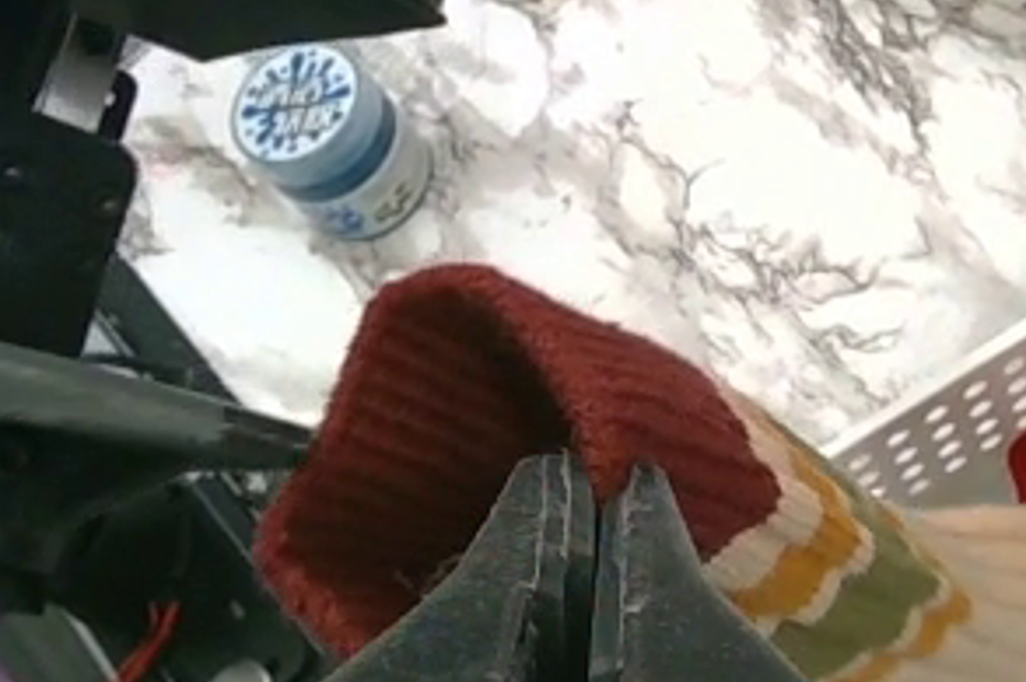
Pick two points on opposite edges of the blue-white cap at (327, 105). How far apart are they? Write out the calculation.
True span ≈ 6.1 cm
Endpoints: (262, 171), (364, 69)
Apparent span = √((364 − 262)² + (171 − 69)²) = 144 px
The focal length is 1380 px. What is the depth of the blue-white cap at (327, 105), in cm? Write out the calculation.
Depth = focal length × true span / apparent span = 1380 × 6.1 / 144 = 58.5 cm
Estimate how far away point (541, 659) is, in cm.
9.1
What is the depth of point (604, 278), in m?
0.592
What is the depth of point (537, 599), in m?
0.101
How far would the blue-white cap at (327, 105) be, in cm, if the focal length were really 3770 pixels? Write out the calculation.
Depth = focal length × true span / apparent span = 3770 × 6.1 / 144 = 159.7 cm
